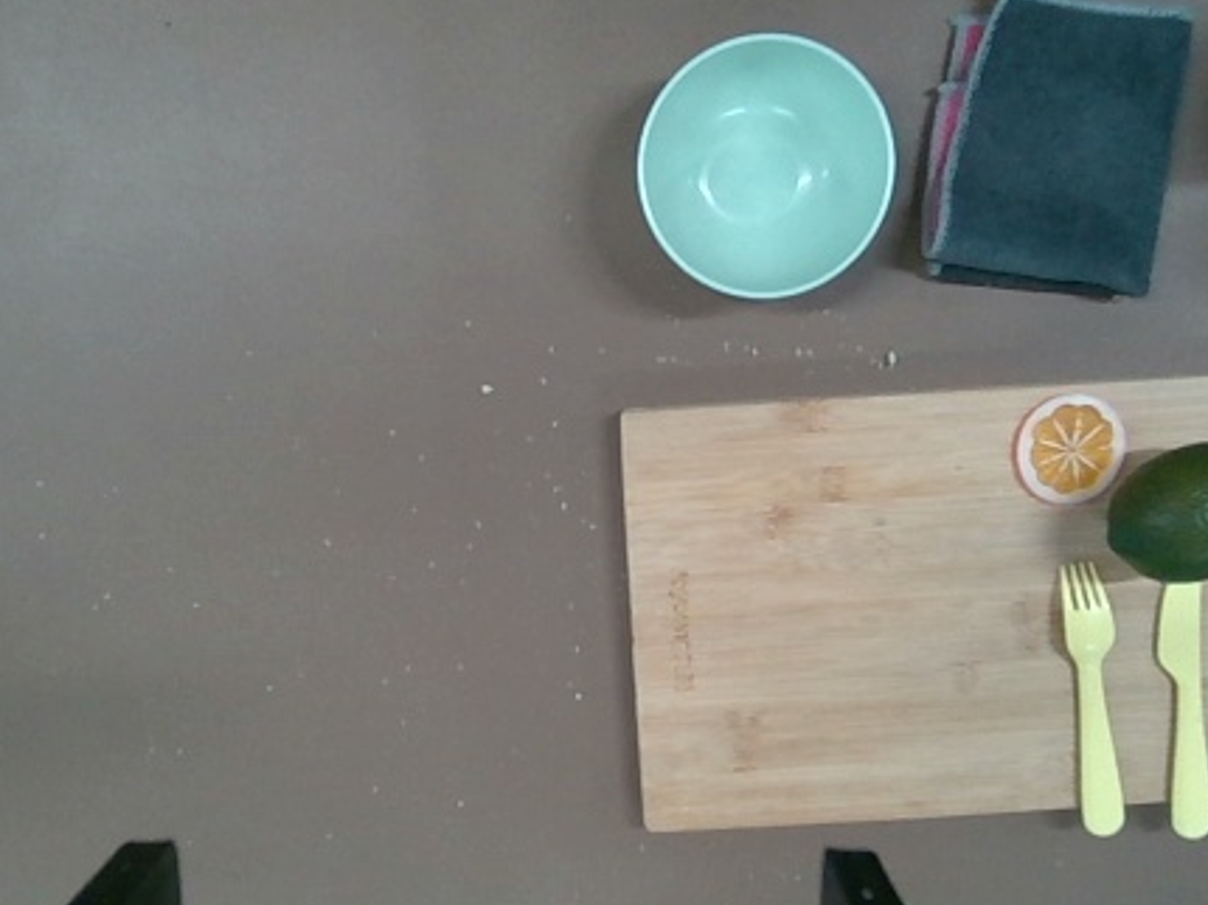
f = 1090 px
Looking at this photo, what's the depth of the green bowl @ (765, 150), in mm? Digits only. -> 543
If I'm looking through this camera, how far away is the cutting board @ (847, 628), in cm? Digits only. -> 58.5
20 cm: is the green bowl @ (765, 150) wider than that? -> No.
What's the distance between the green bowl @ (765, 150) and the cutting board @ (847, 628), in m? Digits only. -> 0.253
